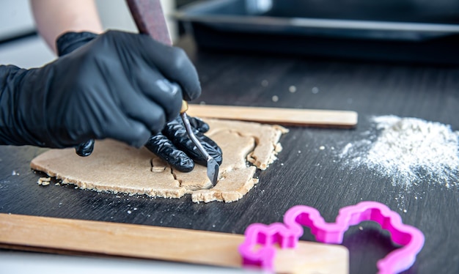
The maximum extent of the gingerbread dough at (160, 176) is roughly 227 millimeters.
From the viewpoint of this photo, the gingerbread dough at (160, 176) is 629 millimeters away.
